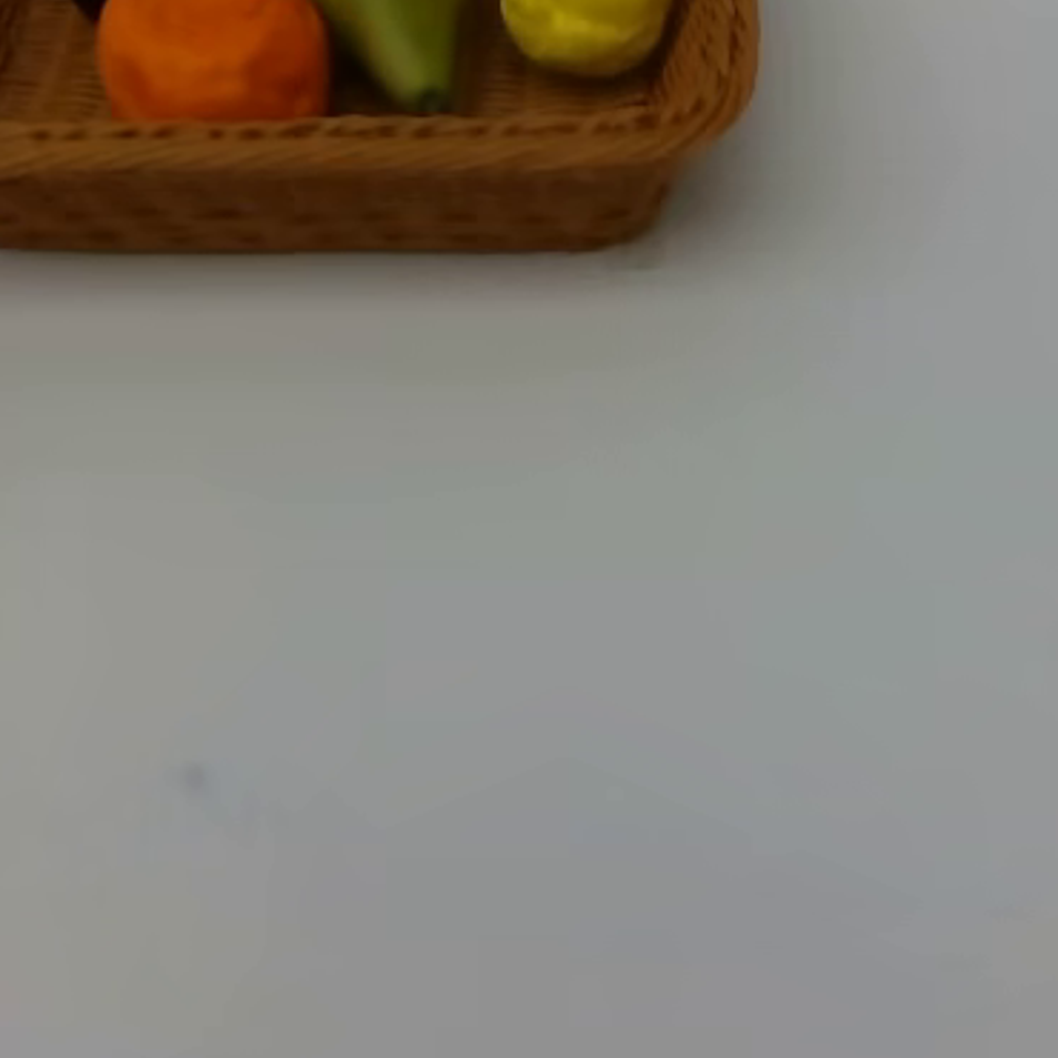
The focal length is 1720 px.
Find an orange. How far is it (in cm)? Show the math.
Position in the image: (210, 38)
Edges: (98, 35), (324, 35)
Size in the image = 324 - 98 = 226 px
Physical size ~ 7.1 cm
Depth = focal length * physical size / size in the image = 1720 * 7.1 / 226 = 54.0 cm
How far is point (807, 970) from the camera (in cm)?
39.0
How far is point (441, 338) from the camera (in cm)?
53.3
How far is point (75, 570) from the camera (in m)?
0.480
